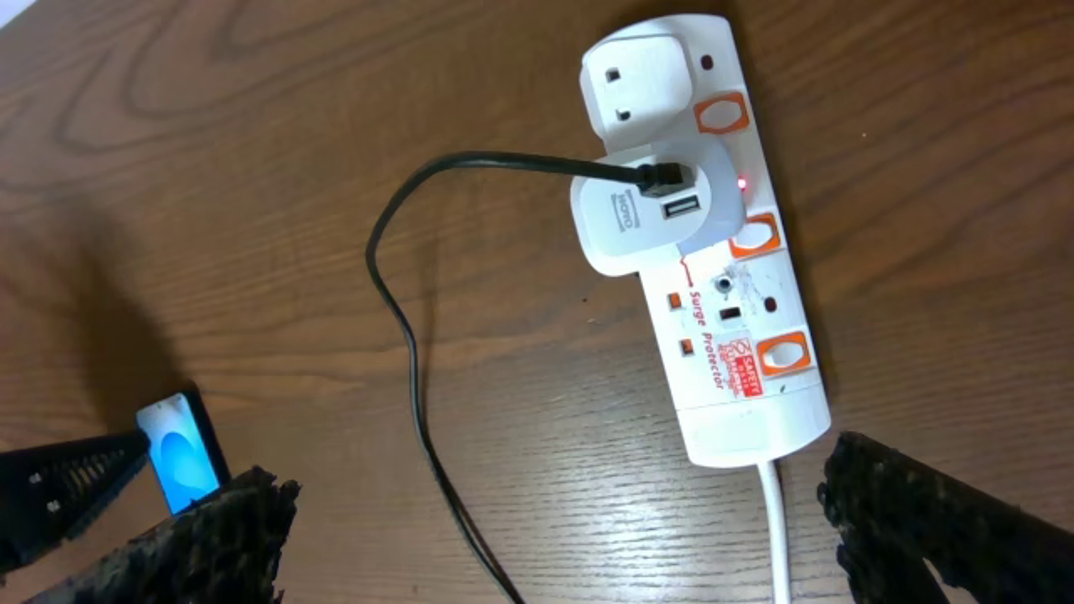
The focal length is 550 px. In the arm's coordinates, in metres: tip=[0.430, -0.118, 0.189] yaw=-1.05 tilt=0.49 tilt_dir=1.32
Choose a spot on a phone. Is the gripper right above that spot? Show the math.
Phone: pixel (173, 420)
Spot straight below the gripper: (667, 342)
Error right in the picture ≈ -0.374 m
Error up in the picture ≈ -0.090 m
Picture right, in the arm's axes = (cos(yaw), sin(yaw)) = (cos(-1.05), sin(-1.05)) = (0.498, -0.867)
Picture up, in the arm's axes = (-sin(yaw), cos(yaw)) = (0.867, 0.498)
Move = error right × picture right + error up × picture up = -0.374 × (0.498, -0.867) + (-0.090) × (0.867, 0.498) = (-0.264, 0.279) m
New position = tip + move = (0.430, -0.118) + (-0.264, 0.279) = (0.166, 0.161) m
Distance to move = √((-0.264)² + 0.279²) = 0.384 m
Lined up (within 0.02 m)? 0.384 ≥ 0.02, so no
